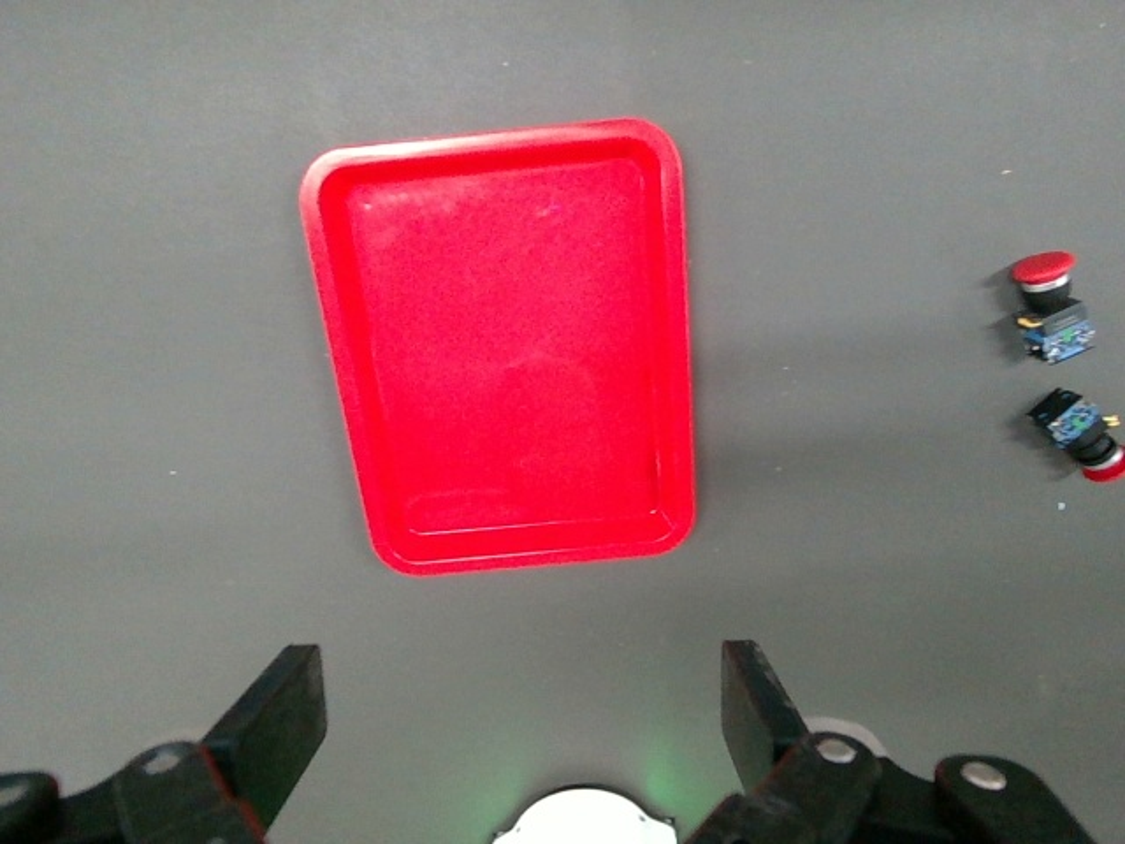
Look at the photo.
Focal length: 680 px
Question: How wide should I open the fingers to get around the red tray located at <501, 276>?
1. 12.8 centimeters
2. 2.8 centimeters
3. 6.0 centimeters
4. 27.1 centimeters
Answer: 4

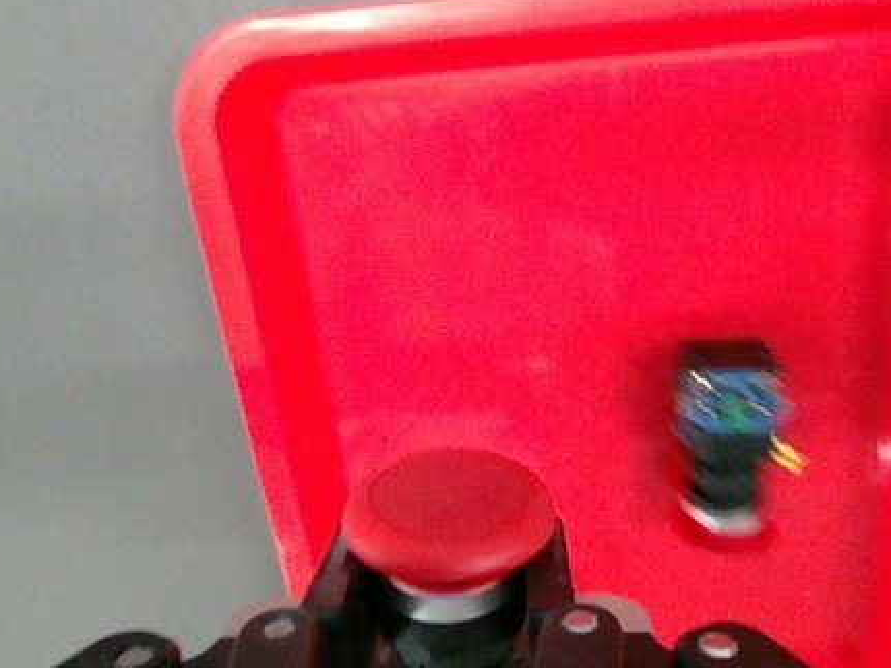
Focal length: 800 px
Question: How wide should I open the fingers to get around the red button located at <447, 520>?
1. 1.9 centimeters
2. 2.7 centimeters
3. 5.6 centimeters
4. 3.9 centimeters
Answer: 4

